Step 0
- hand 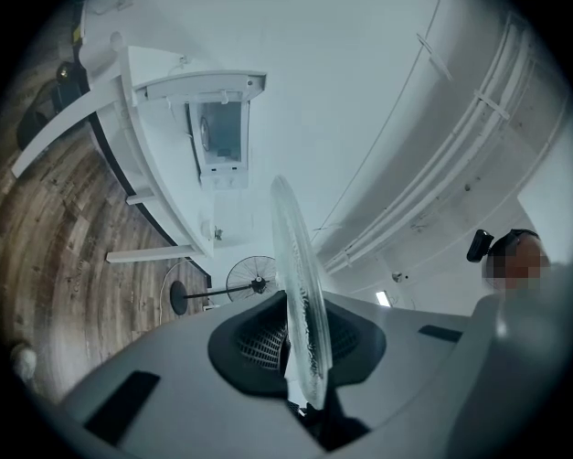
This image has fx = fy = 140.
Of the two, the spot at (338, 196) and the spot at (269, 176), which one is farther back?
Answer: spot at (338, 196)
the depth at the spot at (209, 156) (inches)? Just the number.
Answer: 24.0
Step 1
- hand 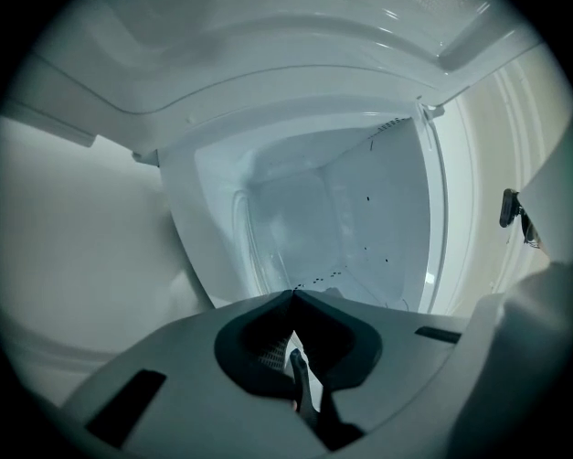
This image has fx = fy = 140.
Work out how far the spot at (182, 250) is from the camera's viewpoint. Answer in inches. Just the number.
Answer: 3.9
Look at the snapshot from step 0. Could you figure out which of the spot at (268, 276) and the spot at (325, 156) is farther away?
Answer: spot at (268, 276)
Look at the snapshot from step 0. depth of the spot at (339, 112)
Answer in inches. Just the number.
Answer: 29.6
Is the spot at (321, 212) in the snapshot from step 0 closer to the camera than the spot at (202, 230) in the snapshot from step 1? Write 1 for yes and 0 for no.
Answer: 0
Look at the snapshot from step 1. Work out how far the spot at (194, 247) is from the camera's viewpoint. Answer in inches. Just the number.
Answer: 3.4
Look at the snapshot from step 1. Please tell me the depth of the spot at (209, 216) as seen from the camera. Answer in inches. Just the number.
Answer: 3.4
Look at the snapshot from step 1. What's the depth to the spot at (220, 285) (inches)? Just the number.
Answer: 3.7
